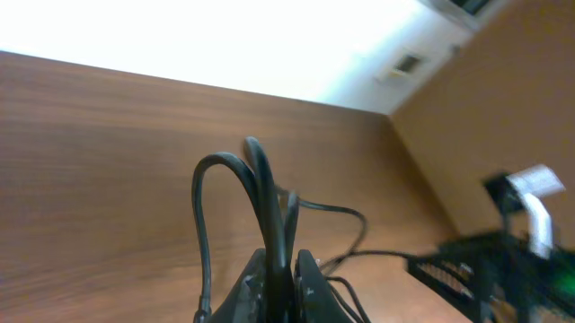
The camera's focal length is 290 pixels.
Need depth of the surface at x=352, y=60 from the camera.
31.3 in
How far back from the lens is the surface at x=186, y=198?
19.9 in
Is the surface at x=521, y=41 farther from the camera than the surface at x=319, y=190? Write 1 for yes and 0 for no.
1
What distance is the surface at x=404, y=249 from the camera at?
28.6 in
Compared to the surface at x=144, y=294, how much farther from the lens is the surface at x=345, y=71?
16.8 in
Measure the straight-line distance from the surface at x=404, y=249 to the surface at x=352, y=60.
20.3 in
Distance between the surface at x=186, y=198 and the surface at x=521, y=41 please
37.9 in
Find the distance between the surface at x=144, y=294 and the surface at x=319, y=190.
16.3 in
